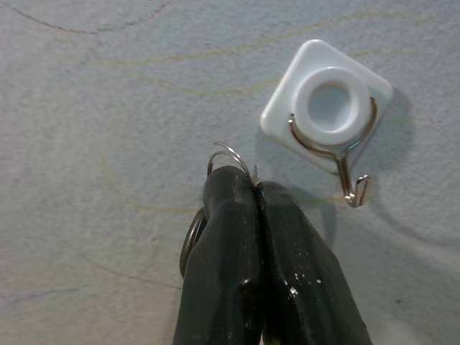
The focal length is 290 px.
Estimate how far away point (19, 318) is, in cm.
13.5
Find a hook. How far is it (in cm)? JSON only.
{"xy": [355, 195], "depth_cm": 12.8}
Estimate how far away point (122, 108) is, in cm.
12.1
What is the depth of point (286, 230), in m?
0.07
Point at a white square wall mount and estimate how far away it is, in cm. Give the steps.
Position in the image: (318, 67)
Opposite edges: (298, 153), (354, 60)
Apparent size = √((354 − 298)² + (153 − 60)²) = 109 px
Actual size ≈ 4.3 cm
Distance from the camera = focal length × actual size / apparent size = 290 × 4.3 / 109 = 11.4 cm
